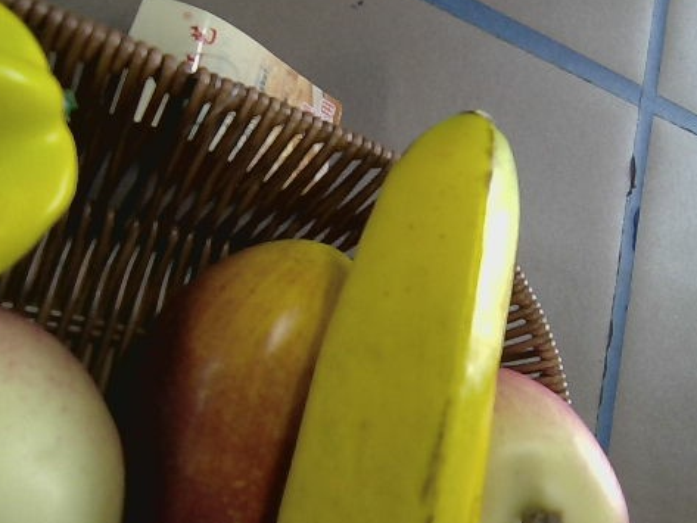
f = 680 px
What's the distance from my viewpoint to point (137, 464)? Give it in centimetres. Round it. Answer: 14 centimetres
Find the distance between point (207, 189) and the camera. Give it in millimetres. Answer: 186 millimetres
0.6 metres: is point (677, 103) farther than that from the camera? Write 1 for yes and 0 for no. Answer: 0
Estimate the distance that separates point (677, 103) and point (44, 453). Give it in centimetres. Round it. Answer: 31 centimetres
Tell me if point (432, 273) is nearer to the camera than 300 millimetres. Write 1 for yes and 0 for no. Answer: 1
